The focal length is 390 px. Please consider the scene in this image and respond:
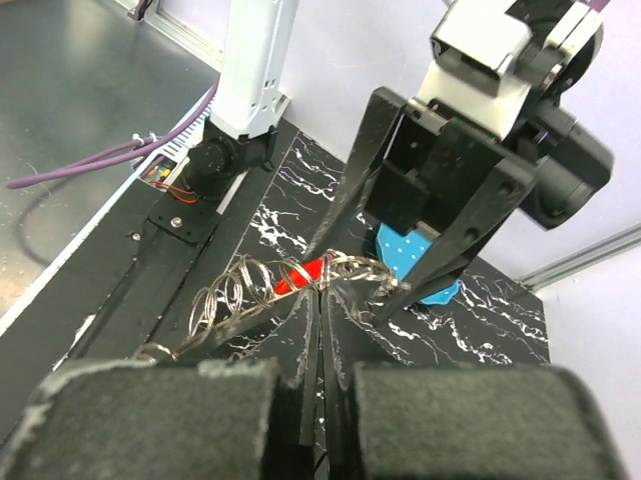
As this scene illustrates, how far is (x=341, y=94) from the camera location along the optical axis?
749mm

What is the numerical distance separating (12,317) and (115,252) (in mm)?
118

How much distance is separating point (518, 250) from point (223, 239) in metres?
0.70

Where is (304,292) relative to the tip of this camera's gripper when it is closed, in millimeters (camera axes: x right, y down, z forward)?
(-5, -3, -15)

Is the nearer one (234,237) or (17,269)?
(17,269)

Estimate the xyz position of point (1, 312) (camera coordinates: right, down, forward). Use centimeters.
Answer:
(-31.9, 6.7, 38.3)

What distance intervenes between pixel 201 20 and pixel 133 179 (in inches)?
14.48

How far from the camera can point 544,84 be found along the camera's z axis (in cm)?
19.5

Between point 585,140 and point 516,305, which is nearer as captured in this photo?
point 585,140

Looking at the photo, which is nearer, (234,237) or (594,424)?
(594,424)

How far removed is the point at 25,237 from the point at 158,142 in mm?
208

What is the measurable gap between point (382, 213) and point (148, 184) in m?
0.38

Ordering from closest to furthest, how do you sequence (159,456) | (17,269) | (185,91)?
1. (159,456)
2. (17,269)
3. (185,91)

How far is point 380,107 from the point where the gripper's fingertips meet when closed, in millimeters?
136

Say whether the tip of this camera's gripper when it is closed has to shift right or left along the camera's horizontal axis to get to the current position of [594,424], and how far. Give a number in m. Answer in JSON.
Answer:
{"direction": "right", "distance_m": 0.023}

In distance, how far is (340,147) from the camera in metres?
0.84

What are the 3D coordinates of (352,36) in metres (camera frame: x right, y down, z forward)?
(0.047, -0.356, 0.667)

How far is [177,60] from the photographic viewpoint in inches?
26.65

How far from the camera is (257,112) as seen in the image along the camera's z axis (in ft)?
1.44

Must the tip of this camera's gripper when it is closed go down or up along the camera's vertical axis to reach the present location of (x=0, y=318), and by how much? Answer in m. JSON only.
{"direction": "down", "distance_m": 0.054}

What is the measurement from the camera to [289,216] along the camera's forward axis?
0.64m

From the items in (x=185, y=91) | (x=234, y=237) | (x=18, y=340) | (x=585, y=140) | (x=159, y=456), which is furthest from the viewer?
(x=185, y=91)

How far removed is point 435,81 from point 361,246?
0.48 metres

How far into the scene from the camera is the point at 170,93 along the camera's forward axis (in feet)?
2.08

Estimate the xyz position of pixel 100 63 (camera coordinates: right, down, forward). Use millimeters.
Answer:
(-339, -274, 588)

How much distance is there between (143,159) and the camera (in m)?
0.55

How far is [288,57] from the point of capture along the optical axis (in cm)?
72.4
